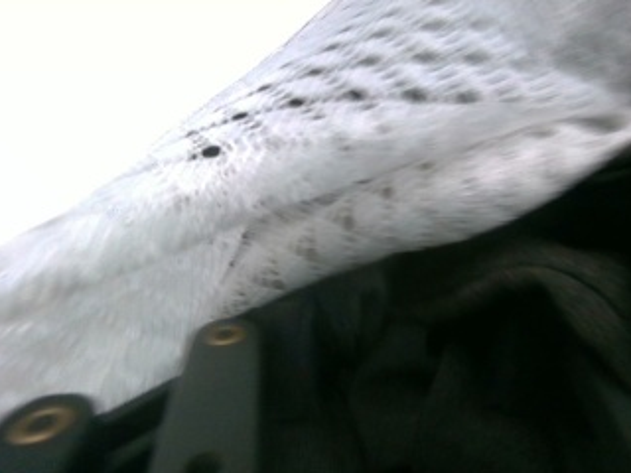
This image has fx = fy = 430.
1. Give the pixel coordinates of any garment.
(523,345)
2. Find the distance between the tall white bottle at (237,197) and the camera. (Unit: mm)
I'd need a view that shows the tall white bottle, and this one doesn't.
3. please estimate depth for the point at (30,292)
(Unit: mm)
110 mm.
